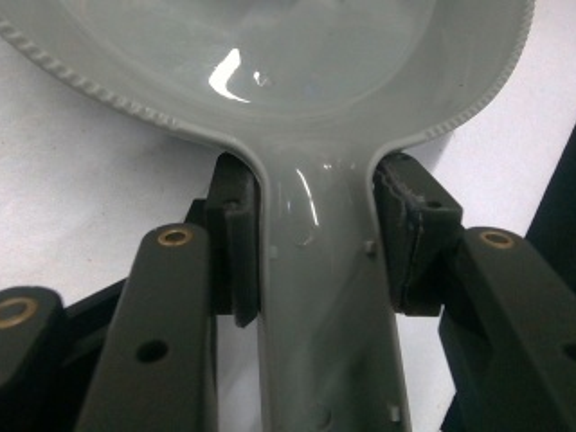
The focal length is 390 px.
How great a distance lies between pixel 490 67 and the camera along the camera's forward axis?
113 mm

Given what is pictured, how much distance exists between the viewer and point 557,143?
0.164 metres

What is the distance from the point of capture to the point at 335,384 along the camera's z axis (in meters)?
0.079

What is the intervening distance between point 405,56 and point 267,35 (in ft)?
0.158

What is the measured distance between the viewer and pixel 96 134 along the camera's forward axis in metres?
0.109

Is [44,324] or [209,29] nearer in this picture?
[44,324]

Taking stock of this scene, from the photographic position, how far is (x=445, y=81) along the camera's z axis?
11.8 centimetres

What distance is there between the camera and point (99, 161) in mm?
108

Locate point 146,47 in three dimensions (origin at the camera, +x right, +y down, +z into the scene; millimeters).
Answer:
(-38, -46, 106)

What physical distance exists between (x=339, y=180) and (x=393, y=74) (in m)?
0.056

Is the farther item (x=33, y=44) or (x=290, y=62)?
(x=290, y=62)

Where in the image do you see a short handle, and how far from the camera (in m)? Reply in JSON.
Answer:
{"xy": [324, 297], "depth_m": 0.086}

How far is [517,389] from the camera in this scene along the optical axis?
0.053 meters

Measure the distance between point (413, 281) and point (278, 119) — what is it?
0.199ft

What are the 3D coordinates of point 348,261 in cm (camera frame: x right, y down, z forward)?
(1.4, 1.0, 8.9)

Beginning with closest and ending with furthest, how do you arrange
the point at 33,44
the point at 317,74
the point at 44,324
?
the point at 44,324 < the point at 33,44 < the point at 317,74

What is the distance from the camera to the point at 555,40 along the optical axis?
173 mm

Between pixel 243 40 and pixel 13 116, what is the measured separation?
0.066 meters
